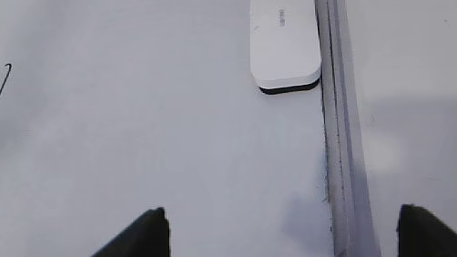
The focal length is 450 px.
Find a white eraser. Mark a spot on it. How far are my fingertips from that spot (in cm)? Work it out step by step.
Where the fingertips would meet: pixel (280, 235), depth: about 12.1 cm
White eraser: pixel (286, 56), depth: about 38.8 cm
Forward = object depth - fingertip depth = 38.8 - 12.1 = 26.7 cm
Right of the fingertips: about 0.2 cm
Down from the fingertips: about -10.0 cm
Straight-line distance = sqrt(forward^2 + right^2 + down^2) = sqrt(26.7^2 + 0.2^2 + (-10.0)^2) = 28.5 cm
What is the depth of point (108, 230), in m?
0.341
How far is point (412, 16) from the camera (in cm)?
44.1
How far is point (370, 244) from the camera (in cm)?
31.3
